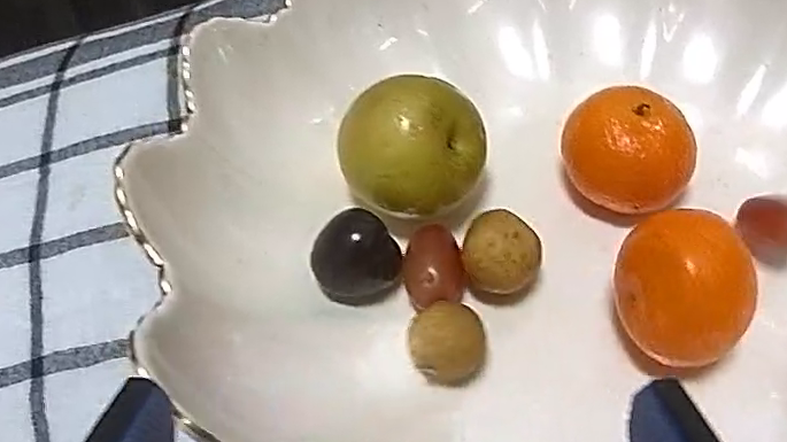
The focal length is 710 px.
Question: closer to camera: the green fruit at (x=411, y=138) or the mandarin at (x=686, y=288)? Use a full sentence.
Answer: Weighing the green fruit at (x=411, y=138) against the mandarin at (x=686, y=288) for camera distance, the nearer is the mandarin.

Question: Ignore everything else; how wide is the green fruit at (x=411, y=138)? Use a full sentence.
Answer: A gripper closing on the green fruit at (x=411, y=138) needs an opening of about 0.048 m.

Question: What's the as-the-crow-flies distance from the mandarin at (x=686, y=288) to the green fruit at (x=411, y=138)? Use a full sentence.
Answer: In the real scene, the mandarin at (x=686, y=288) and the green fruit at (x=411, y=138) are separated by 0.093 m, point to point.

